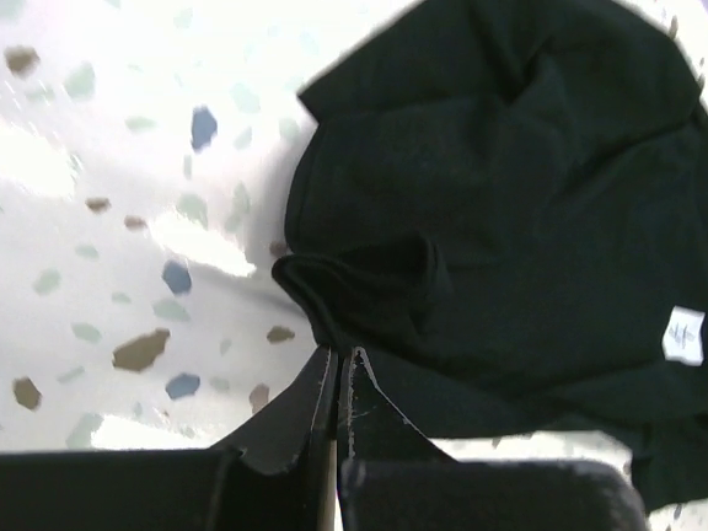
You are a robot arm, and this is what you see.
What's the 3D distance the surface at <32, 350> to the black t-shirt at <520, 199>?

28.0cm

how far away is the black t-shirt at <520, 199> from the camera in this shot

31.5cm

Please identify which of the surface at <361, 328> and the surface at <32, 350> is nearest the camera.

The surface at <32, 350>

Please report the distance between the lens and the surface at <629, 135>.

38.6cm

